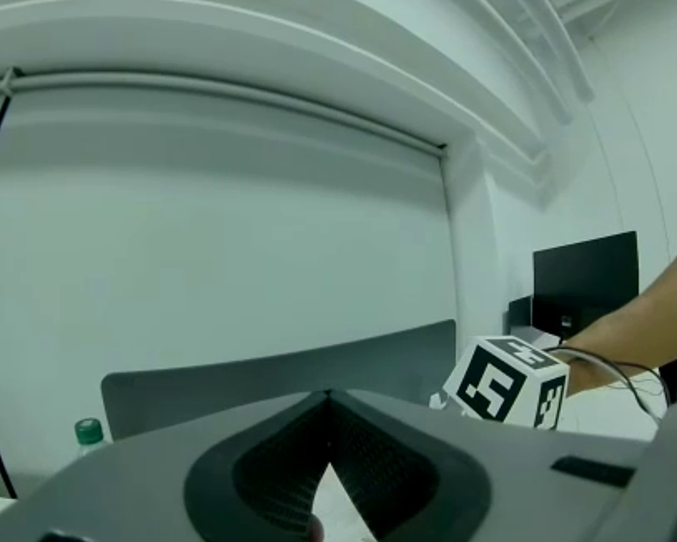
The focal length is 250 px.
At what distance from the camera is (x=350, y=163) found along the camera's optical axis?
0.881 meters

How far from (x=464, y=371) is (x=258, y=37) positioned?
0.850 meters

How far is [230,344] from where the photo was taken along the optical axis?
622mm

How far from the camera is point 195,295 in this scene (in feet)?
1.926

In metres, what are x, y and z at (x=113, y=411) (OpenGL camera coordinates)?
(-0.322, -0.208, -0.258)

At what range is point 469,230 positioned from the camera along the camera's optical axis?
1079 millimetres

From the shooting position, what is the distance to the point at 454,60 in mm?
828

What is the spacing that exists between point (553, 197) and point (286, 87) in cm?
185.2

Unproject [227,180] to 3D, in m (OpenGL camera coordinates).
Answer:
(-0.315, 0.259, -0.651)

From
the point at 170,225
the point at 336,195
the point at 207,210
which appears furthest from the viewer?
the point at 336,195

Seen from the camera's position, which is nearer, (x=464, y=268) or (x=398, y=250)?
(x=398, y=250)

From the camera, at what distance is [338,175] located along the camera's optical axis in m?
0.848

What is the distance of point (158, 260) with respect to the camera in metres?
0.545

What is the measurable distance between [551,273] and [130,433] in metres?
1.452

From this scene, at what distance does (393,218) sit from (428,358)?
0.554 m

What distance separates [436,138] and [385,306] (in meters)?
0.848

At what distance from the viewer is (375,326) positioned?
87.3 centimetres

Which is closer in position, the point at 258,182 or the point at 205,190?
the point at 205,190

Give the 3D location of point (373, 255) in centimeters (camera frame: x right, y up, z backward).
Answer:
(12.5, 5.7, -89.6)

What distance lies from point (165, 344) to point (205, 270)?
219 mm

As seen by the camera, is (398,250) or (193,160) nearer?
(193,160)

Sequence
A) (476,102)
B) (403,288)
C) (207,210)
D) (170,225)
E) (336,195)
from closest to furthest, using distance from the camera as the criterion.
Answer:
(170,225) → (207,210) → (336,195) → (403,288) → (476,102)

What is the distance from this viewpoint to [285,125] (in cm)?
75.8
